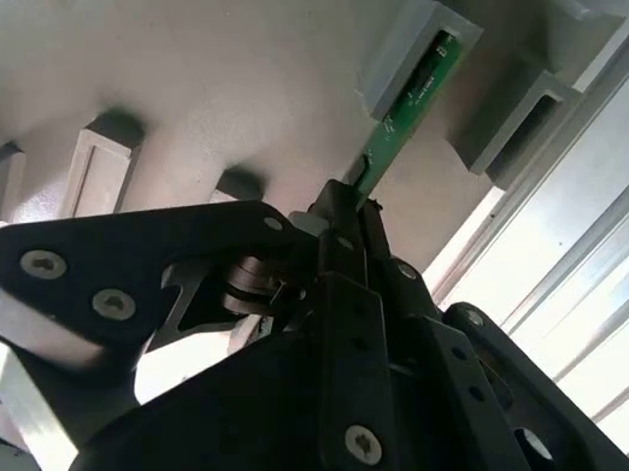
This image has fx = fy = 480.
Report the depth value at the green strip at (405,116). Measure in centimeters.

It's 14.4 centimeters away.

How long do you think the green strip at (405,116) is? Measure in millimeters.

Roughly 53 millimeters.

